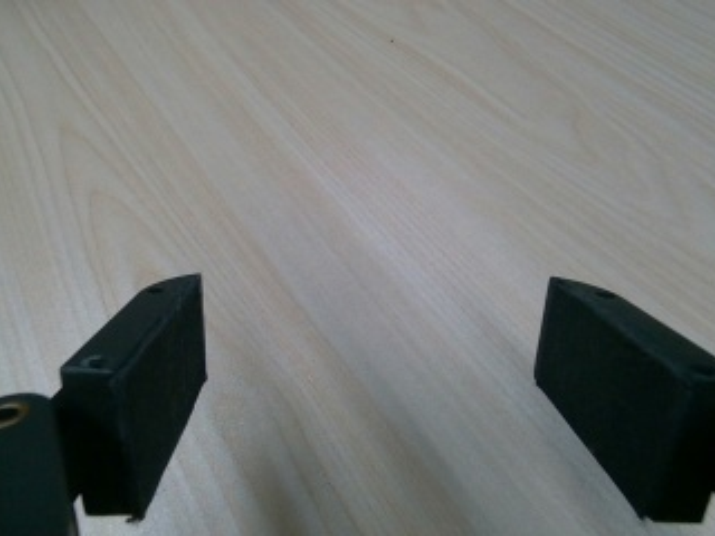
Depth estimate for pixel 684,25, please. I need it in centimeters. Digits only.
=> 25.0
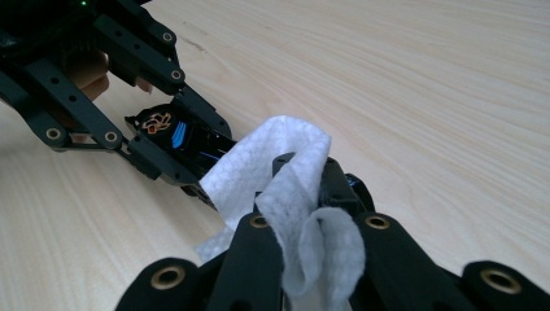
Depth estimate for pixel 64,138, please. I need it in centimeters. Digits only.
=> 12.9
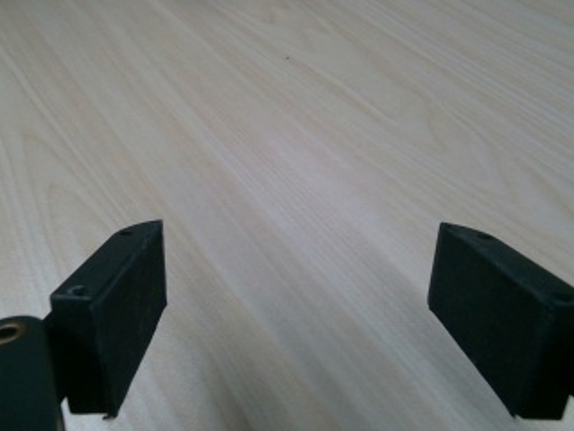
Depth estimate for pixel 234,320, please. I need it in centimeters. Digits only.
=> 14.1
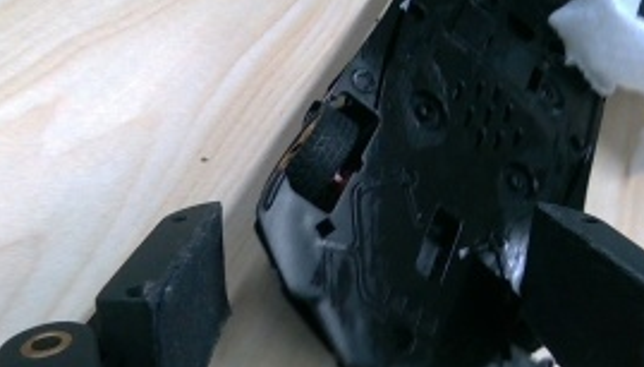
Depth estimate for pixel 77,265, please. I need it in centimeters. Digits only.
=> 11.2
